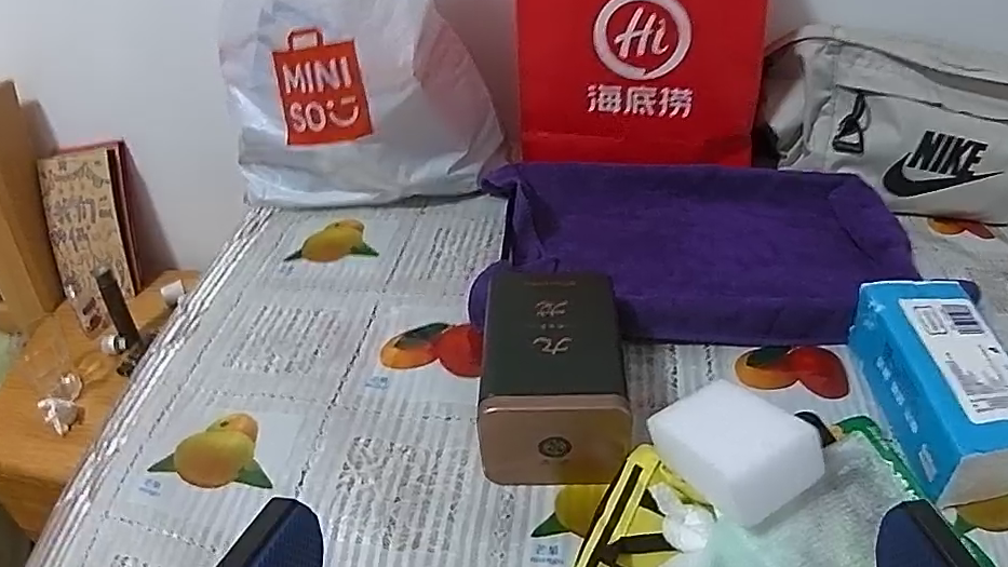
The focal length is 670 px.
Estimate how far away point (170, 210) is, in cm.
76.5
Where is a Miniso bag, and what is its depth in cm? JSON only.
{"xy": [357, 98], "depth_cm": 50.3}
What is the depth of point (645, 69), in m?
0.580
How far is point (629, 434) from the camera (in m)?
0.350
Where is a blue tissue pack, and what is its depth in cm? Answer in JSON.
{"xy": [976, 434], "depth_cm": 33.3}
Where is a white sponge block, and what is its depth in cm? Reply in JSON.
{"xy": [729, 444], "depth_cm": 29.3}
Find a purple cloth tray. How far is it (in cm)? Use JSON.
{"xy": [711, 254], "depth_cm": 55.7}
